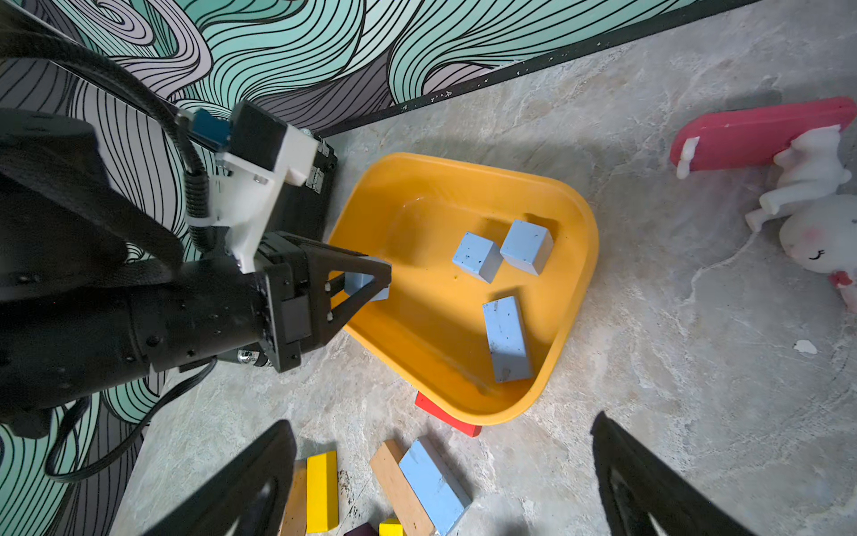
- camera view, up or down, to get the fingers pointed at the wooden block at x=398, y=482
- Down
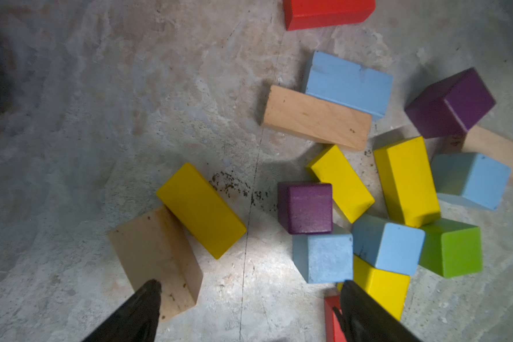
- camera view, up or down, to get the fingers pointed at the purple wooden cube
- Up
